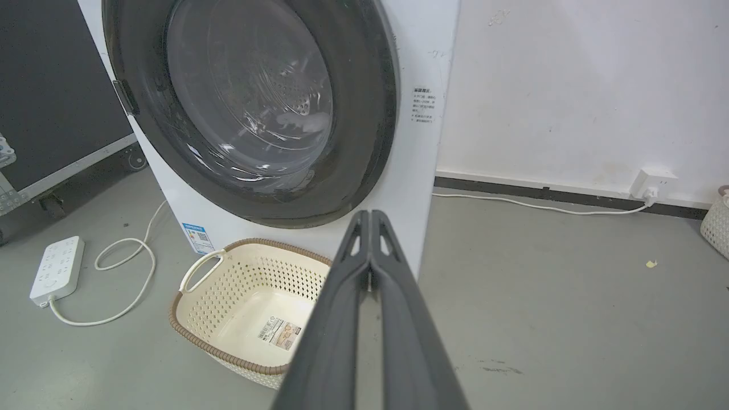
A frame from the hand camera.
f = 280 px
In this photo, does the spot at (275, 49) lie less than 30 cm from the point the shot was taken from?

no

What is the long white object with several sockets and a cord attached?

It is a power strip.

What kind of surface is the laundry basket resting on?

It is resting on a smooth grey floor.

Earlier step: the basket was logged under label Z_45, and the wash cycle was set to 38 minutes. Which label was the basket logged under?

Z_45

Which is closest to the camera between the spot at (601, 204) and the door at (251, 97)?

the door at (251, 97)

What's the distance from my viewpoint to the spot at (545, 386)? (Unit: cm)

roughly 51.1 cm

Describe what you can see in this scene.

A white front-loading washing machine with a dark round door stands on a grey floor, with a cream plastic basket with a brown rim in front of it. A white power strip lies to the left, and a white cord runs along the base of the wall to a plug on the right. Dark gripper fingers reach in from the bottom of the view.

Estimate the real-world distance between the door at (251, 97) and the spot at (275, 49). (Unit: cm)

roughly 10.3 cm

